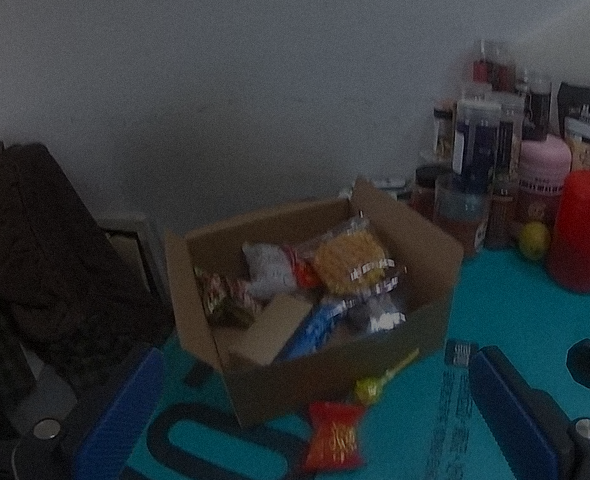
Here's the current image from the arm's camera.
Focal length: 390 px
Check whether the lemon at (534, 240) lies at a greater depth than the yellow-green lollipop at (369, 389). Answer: yes
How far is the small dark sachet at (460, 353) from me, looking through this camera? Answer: 0.382m
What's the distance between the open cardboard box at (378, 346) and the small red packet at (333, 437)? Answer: 0.090m
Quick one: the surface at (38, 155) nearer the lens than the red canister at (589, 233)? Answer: no
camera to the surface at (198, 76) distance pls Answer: 0.719m
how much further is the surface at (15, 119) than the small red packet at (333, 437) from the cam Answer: 0.663m
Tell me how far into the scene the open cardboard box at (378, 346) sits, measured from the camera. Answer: 0.329m
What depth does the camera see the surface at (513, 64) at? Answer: 0.496m
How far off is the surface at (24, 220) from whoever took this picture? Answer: 0.669m
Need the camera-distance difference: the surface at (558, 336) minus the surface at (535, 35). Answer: -0.104m
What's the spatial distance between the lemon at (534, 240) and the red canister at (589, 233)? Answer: 0.102m
